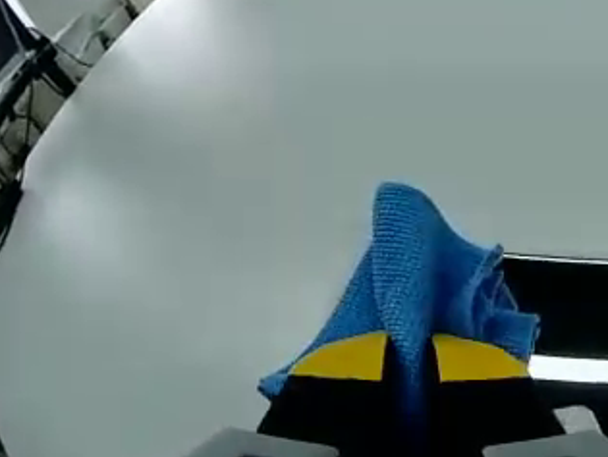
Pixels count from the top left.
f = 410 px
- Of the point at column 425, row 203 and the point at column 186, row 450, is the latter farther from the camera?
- yes
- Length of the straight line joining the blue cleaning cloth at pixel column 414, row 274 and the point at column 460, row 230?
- ~5.3 cm
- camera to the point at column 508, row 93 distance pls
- ~17.7 cm
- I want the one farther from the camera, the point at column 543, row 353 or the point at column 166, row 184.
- the point at column 166, row 184
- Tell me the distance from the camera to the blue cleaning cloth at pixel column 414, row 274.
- ~11.5 cm
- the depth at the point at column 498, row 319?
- ~11.6 cm
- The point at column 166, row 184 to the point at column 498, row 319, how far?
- ~24.1 cm
